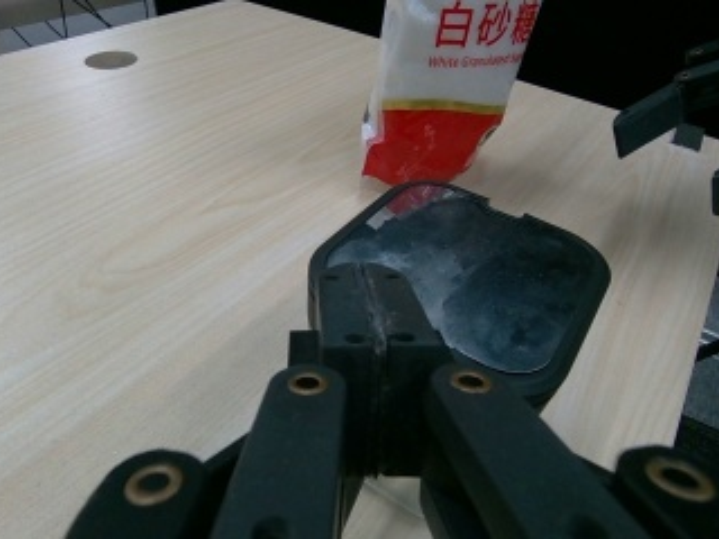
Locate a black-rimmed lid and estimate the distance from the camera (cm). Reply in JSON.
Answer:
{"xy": [495, 279], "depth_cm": 14.0}

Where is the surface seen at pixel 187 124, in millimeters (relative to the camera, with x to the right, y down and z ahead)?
(-135, -113, 371)

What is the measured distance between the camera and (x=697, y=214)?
1.160ft

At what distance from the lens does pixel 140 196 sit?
0.30 metres

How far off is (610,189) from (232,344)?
0.29 metres

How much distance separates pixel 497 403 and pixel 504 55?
0.26m

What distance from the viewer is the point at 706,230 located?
34.1cm

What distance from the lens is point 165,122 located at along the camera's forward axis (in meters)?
0.37

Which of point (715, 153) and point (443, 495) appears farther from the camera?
point (715, 153)

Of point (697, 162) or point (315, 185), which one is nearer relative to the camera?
point (315, 185)

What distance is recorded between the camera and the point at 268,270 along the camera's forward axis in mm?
261

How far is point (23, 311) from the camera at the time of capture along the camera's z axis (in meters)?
0.22

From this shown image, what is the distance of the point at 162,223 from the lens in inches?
11.03

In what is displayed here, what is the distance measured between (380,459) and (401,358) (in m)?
0.02

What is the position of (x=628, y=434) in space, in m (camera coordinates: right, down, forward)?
(0.113, 0.070, 0.215)

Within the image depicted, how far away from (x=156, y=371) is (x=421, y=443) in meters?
0.16

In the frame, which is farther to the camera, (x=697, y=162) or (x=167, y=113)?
(x=697, y=162)

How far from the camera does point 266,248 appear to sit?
0.900ft
